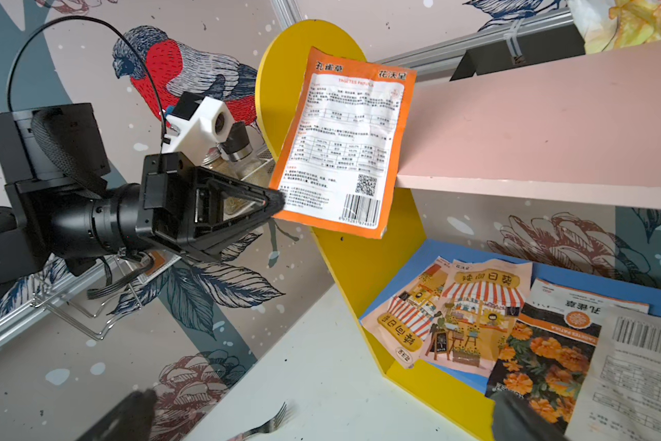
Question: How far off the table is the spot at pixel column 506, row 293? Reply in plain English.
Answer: Its height is 5.6 in.

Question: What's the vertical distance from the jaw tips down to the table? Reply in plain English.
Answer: I'd estimate 17.6 in.

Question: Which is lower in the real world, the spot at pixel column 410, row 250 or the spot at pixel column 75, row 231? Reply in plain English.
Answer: The spot at pixel column 410, row 250 is lower.

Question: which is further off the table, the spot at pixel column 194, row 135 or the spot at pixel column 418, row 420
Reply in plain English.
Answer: It's the spot at pixel column 194, row 135.

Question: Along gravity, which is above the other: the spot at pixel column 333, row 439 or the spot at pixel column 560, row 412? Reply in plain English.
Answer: It's the spot at pixel column 560, row 412.

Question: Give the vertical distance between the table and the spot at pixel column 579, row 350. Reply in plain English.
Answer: Its height is 5.5 in.

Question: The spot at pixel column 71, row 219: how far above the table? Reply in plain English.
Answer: It's 19.2 in up.

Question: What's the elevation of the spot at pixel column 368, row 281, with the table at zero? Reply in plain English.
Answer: It's 6.9 in up.

